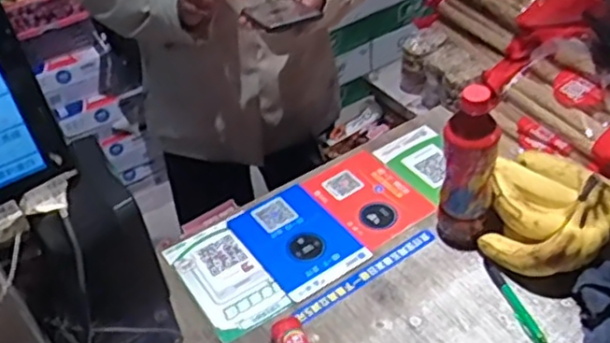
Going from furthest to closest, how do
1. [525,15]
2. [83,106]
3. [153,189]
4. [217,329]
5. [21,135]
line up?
[153,189], [83,106], [525,15], [217,329], [21,135]

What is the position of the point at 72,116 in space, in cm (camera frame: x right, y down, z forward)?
(-71.6, -16.9, 207.6)

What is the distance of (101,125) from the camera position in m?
2.130

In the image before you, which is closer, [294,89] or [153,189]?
[294,89]

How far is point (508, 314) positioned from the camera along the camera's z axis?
76.8 cm

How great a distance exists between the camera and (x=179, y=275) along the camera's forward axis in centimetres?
85.5

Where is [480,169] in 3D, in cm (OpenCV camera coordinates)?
(20.6, -0.2, 77.5)

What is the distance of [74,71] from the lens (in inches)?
81.37

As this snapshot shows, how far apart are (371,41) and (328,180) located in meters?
1.771

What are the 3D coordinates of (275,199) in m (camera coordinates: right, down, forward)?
(-0.042, 0.040, 0.937)

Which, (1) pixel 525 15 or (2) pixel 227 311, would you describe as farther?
(1) pixel 525 15

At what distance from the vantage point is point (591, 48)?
995 mm

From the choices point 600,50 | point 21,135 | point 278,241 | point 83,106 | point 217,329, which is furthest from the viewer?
point 83,106

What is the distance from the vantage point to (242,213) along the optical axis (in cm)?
93.1

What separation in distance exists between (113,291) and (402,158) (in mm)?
480

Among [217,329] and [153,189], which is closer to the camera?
[217,329]

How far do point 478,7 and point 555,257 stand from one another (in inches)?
23.47

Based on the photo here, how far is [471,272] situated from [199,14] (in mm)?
518

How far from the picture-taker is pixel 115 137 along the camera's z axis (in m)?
2.169

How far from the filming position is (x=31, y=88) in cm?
48.6

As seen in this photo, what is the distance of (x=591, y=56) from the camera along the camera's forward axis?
0.989 metres

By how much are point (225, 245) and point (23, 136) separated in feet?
1.397

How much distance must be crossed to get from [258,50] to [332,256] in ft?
1.378
